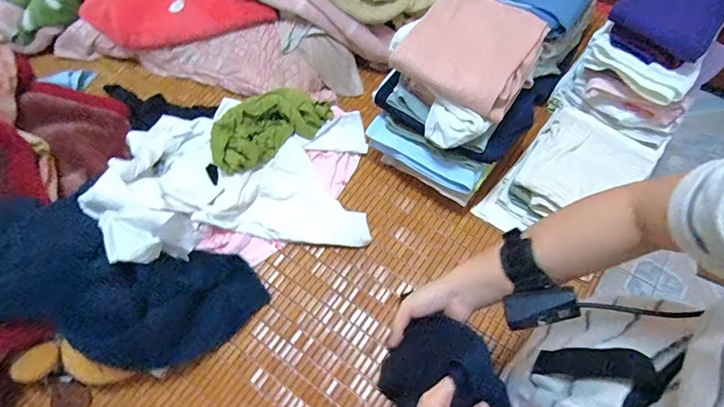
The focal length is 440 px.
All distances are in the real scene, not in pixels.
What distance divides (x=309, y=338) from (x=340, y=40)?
0.695 m

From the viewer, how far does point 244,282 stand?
87.5 cm

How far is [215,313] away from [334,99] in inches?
22.20

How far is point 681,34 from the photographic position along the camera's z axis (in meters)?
0.950

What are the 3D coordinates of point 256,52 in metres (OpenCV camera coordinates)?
(-0.255, -0.367, 1.055)

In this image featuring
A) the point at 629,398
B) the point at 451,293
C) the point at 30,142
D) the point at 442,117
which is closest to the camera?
the point at 629,398

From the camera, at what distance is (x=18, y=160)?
2.882ft

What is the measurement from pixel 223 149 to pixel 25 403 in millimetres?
590

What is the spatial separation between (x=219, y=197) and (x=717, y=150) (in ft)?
5.811

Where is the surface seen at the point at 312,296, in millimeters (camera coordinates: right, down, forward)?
(-100, 188, 876)

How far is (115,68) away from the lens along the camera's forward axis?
3.835 ft

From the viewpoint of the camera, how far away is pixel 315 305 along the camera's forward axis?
87.1 cm

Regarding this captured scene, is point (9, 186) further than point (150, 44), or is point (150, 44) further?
point (150, 44)

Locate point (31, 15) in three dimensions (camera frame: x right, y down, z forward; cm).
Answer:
(-85.5, -48.6, 112.5)

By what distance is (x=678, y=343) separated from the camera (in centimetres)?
40.4

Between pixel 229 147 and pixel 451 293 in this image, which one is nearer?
pixel 451 293

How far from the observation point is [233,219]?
3.037ft

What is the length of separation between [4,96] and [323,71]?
71.3 cm

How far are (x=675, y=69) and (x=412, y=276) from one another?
0.664 m

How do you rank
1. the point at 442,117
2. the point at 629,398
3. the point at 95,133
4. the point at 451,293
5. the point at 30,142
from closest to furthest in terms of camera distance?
the point at 629,398 < the point at 451,293 < the point at 442,117 < the point at 30,142 < the point at 95,133

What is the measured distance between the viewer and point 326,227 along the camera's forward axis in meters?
0.917

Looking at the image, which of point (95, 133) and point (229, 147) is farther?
point (95, 133)

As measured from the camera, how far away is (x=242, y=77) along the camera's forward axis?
1058mm
